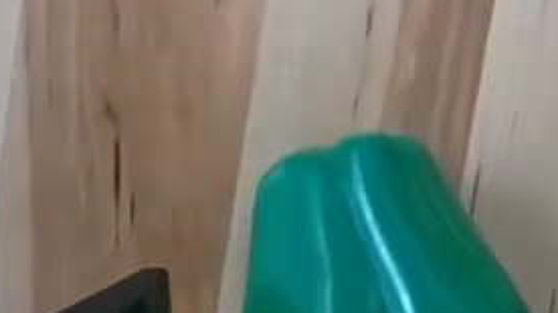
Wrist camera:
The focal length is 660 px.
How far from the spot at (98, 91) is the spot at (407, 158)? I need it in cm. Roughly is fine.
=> Around 6 centimeters.
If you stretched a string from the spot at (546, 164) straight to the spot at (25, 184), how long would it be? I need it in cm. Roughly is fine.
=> Around 10 centimeters.
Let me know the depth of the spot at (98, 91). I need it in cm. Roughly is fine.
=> Around 13 centimeters.
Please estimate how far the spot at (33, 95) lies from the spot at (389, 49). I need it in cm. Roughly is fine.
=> Around 7 centimeters.
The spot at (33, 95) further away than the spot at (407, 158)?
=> Yes.
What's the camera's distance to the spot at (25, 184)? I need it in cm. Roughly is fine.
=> Around 13 centimeters.
